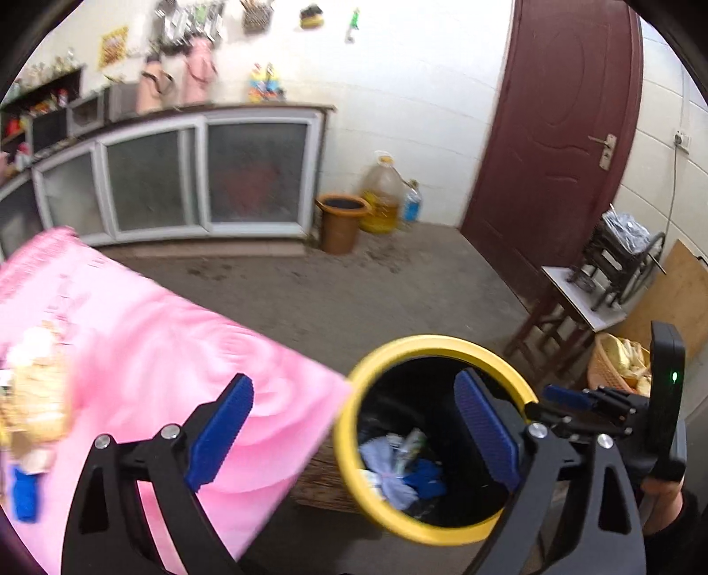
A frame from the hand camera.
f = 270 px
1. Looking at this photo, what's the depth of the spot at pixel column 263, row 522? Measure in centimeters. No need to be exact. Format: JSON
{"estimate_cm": 15}
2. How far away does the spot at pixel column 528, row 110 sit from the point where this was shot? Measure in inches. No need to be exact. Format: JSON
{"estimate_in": 43}
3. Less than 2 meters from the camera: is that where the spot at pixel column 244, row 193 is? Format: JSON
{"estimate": true}
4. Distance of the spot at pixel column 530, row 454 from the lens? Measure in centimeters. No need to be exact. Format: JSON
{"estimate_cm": 6}
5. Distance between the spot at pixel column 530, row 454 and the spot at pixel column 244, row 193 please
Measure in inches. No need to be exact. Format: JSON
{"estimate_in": 50}
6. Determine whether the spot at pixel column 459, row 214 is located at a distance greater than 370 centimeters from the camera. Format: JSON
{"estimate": false}
